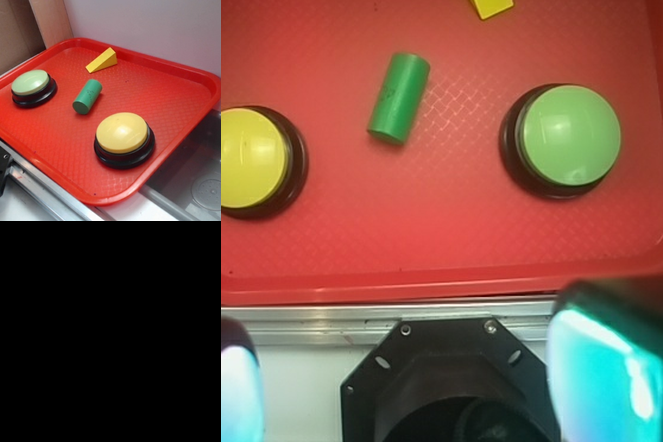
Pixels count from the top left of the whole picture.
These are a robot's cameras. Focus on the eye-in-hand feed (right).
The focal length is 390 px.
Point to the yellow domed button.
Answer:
[239,156]

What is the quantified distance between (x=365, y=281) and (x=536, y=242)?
132mm

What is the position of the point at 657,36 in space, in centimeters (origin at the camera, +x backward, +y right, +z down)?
(-31.5, 17.8, -15.1)

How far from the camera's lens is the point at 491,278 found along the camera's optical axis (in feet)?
0.957

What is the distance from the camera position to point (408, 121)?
0.279 meters

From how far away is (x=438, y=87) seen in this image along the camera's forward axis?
11.81 inches

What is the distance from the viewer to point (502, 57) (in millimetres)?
305

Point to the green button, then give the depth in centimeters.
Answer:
(568, 133), 27.2 centimeters

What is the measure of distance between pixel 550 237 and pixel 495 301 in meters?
0.065

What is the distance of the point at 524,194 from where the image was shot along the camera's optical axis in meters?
0.304

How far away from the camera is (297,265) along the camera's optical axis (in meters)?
0.286

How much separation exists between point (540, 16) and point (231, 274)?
12.39 inches

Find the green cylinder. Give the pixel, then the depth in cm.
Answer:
[397,96], 27.2 cm

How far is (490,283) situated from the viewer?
0.290 metres

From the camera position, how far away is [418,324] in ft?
0.905

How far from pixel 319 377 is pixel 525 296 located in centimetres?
16.5

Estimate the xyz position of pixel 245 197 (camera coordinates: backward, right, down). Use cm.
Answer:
(-25.6, -13.4, -1.5)
